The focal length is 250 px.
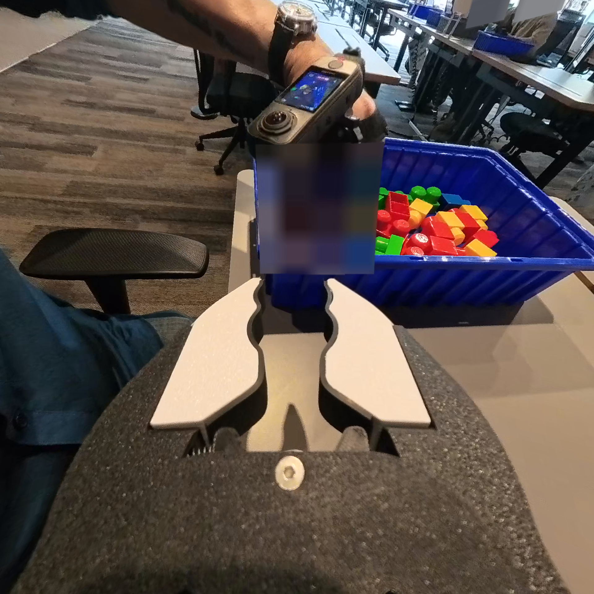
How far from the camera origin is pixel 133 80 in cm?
264.8

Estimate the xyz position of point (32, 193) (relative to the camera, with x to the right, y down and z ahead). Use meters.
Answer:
(-1.573, -0.617, 1.481)

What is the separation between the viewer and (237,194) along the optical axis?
1.411ft

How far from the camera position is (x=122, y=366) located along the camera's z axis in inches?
13.21

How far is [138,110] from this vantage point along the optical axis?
2282 mm

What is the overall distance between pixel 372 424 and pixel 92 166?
7.761 feet

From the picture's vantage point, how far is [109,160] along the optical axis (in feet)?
5.840

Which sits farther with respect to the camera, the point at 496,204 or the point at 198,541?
the point at 496,204

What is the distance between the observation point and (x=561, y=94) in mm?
1475

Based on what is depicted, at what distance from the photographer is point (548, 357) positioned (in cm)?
32.1

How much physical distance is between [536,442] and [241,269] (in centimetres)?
37.9

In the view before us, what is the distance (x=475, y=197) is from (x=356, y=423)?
0.544m

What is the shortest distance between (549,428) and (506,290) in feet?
0.532

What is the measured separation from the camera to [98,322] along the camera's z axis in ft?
1.202

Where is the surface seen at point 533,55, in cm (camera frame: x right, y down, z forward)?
(199.0, -202.9, 209.6)

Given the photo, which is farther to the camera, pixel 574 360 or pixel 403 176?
pixel 403 176

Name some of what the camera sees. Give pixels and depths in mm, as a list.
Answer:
- counter (514, 369): 304 mm
- mega blocks (437, 225): 392 mm
